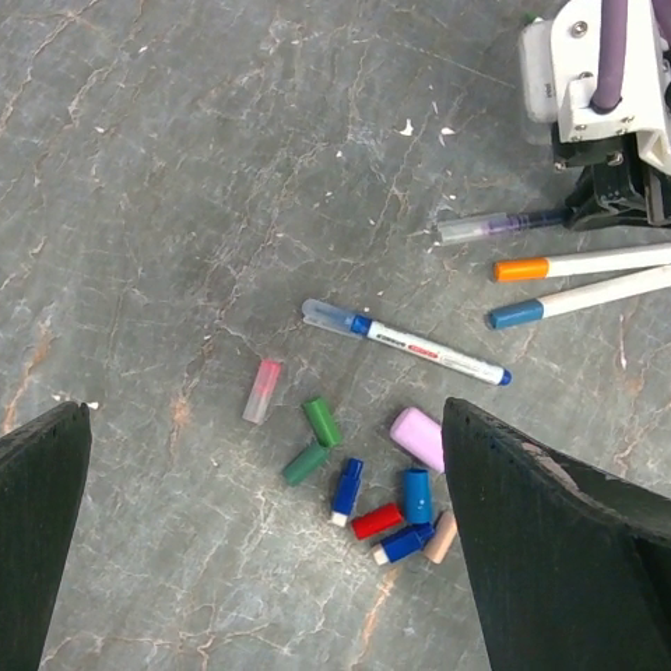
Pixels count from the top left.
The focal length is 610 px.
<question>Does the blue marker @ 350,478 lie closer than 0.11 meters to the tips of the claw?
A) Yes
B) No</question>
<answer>B) No</answer>
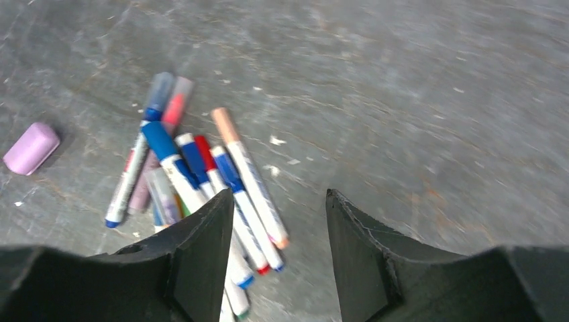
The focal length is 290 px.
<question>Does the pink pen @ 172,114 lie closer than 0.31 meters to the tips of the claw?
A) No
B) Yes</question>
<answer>B) Yes</answer>
